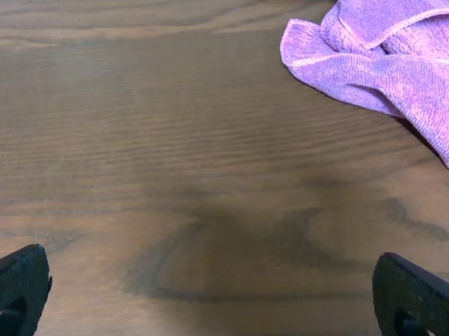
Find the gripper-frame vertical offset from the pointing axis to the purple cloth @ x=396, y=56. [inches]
A correction of 1.4 inches up.

